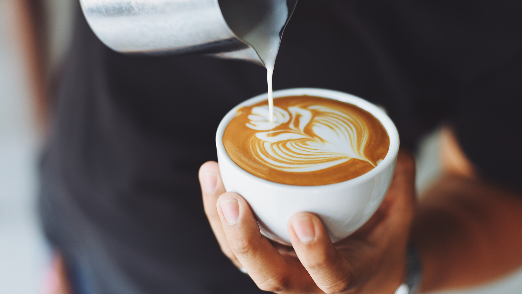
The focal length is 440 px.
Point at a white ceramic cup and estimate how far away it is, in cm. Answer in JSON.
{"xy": [311, 199], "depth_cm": 22.2}
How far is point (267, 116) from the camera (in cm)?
28.3
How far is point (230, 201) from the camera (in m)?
0.23
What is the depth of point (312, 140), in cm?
26.7
